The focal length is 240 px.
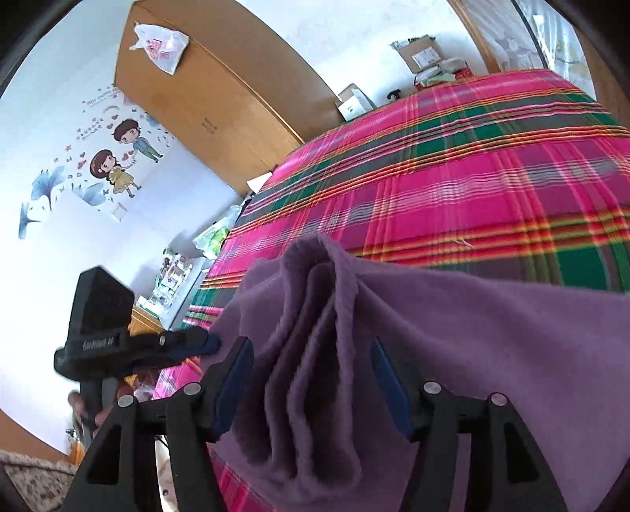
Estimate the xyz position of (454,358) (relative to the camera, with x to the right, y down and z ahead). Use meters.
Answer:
(0.072, 0.042, 0.102)

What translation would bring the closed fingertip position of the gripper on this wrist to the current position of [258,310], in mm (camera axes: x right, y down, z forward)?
(-45, -9, 60)

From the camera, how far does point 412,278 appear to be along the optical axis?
0.14 m

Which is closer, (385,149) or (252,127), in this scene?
(385,149)

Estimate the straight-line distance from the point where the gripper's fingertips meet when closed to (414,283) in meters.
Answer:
0.07

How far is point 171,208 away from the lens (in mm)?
1377

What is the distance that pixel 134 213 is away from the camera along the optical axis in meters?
1.20

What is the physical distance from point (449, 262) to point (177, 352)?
226 mm

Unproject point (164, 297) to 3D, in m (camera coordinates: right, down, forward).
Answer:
(-0.754, 0.107, 1.061)

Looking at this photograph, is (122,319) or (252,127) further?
(252,127)

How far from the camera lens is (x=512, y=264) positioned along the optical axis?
0.12m

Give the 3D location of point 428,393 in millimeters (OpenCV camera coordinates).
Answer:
(40, 40, 69)

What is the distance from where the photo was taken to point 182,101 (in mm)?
974

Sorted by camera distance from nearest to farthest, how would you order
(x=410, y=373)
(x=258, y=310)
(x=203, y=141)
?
1. (x=410, y=373)
2. (x=258, y=310)
3. (x=203, y=141)

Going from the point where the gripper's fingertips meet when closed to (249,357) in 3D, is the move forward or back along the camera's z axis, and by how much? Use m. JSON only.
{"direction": "back", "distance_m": 0.022}

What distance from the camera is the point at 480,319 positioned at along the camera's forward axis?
106 mm

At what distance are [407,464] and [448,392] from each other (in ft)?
0.18

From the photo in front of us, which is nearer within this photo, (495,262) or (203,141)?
(495,262)

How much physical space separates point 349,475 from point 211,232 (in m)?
1.03

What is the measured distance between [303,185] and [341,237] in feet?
0.68

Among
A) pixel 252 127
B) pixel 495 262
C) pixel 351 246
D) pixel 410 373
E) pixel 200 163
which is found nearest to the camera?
pixel 410 373

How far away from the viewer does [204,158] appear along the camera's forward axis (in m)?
1.44

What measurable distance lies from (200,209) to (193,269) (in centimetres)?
61.4

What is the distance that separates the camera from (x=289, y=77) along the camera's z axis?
98.2 centimetres

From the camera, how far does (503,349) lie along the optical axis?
0.09m

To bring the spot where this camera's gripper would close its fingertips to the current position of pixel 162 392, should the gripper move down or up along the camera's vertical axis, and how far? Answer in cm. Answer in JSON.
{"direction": "down", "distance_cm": 18.4}

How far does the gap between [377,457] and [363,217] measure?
22.0 cm
